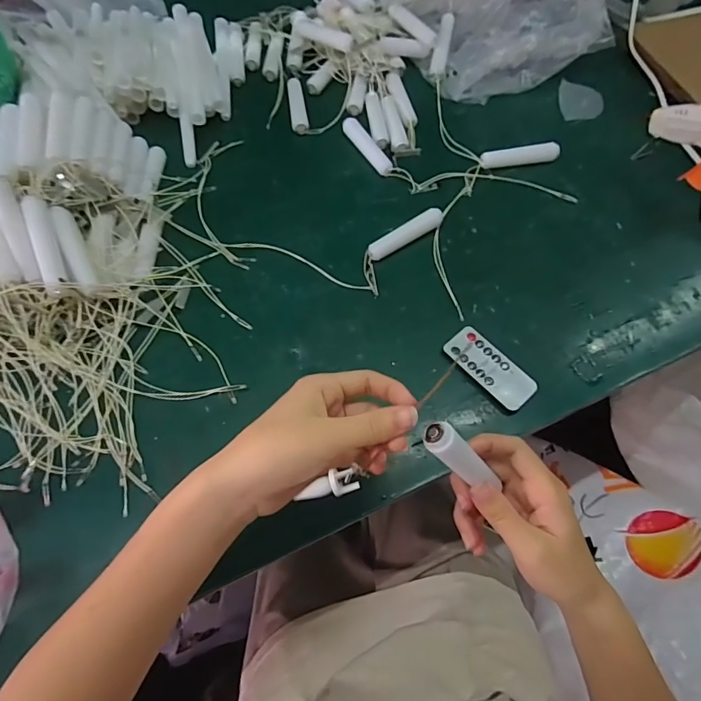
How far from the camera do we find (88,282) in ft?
1.31

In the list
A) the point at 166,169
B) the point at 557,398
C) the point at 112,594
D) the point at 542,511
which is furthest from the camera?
the point at 166,169

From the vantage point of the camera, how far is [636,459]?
0.68 meters

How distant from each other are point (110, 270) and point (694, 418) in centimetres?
71.2

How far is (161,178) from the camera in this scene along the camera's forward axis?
1.633 feet

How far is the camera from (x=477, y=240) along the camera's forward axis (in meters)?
0.47

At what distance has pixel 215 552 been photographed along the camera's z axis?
26.2 cm

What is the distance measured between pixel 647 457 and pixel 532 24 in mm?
626

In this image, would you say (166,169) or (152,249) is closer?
(152,249)

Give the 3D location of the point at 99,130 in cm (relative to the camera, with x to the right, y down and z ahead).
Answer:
(-25.8, -22.6, 45.5)

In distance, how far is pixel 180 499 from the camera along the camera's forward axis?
0.25 meters

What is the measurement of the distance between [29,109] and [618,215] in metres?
0.63

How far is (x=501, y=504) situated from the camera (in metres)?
0.29

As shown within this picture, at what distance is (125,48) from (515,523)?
0.63 metres

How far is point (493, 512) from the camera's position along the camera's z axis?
0.940 ft

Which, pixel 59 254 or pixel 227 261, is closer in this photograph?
pixel 59 254

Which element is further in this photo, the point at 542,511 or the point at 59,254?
the point at 59,254

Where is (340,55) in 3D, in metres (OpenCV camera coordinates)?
(-0.013, -0.382, 0.575)

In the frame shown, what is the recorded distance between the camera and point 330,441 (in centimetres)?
24.8

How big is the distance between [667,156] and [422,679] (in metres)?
0.64

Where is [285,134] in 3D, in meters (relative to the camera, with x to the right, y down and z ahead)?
(-0.081, -0.267, 0.547)

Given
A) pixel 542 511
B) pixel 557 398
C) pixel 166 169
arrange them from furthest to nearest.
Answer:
pixel 166 169
pixel 557 398
pixel 542 511

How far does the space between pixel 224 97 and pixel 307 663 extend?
0.68 m
